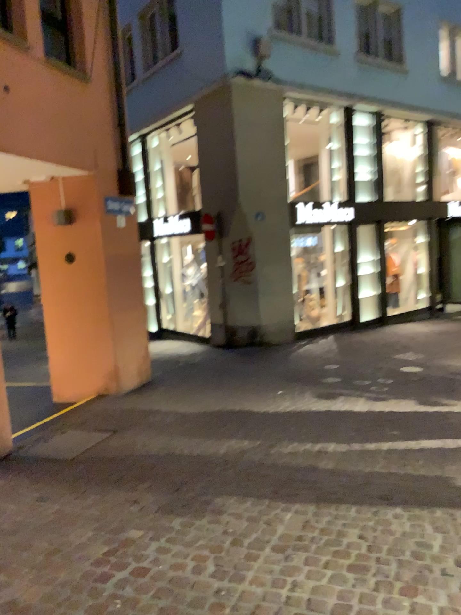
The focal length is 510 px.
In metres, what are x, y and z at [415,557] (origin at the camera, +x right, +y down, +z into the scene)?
(0.93, 1.29, 2.57)

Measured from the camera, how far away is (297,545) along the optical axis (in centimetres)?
274

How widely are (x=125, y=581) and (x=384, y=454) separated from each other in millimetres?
2346

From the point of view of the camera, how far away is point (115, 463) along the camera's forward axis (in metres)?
4.03

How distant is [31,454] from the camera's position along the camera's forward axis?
4285mm

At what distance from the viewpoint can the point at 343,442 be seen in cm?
435

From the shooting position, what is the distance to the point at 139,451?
14.1ft

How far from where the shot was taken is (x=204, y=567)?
2.56 meters

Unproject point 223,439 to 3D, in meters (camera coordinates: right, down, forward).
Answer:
(-0.05, 1.23, 4.54)

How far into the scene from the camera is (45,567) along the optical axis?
8.49ft

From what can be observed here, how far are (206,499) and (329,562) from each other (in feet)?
3.34

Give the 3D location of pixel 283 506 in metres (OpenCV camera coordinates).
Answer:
(0.34, 1.29, 3.20)

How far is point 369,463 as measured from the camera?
3.85 meters

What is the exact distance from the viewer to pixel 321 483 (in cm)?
354
